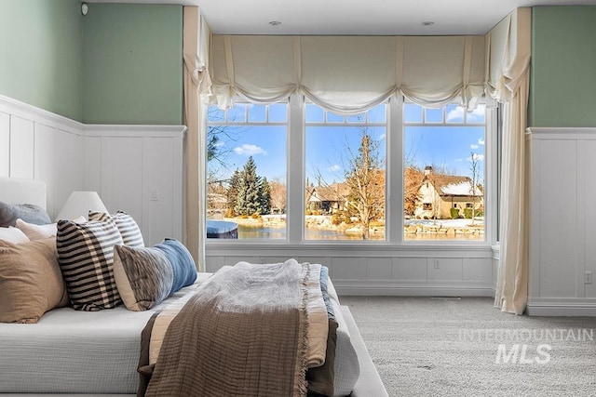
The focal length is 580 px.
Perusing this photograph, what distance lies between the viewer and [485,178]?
20.5ft

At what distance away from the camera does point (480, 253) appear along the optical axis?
617 centimetres

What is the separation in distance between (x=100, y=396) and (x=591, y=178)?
4799 mm

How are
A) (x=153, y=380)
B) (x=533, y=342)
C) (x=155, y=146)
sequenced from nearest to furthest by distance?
(x=153, y=380), (x=533, y=342), (x=155, y=146)

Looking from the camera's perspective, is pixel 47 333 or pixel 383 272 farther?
pixel 383 272

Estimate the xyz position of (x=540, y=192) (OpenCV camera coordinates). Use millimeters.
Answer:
(2230, -51, 5309)

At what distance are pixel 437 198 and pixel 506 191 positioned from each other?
949 mm

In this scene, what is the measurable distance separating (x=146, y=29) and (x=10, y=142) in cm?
194

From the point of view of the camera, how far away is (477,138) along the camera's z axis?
6258mm

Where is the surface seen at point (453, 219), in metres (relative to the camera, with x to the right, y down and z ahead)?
(1.69, 0.23, 6.30)

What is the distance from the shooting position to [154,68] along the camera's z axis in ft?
17.1

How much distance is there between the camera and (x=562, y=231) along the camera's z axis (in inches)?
209

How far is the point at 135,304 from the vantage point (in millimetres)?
2490

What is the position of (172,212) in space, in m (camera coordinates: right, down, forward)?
(-1.12, 0.13, 5.18)

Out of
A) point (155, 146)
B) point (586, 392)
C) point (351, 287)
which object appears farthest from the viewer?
point (351, 287)

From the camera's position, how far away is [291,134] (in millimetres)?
6234

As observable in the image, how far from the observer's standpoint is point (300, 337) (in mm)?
1982

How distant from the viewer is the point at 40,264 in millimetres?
2367

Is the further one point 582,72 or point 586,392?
point 582,72

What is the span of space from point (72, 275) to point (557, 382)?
270 cm

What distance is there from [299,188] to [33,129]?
2889mm

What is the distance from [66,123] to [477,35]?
13.6 ft

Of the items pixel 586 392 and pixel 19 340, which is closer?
pixel 19 340
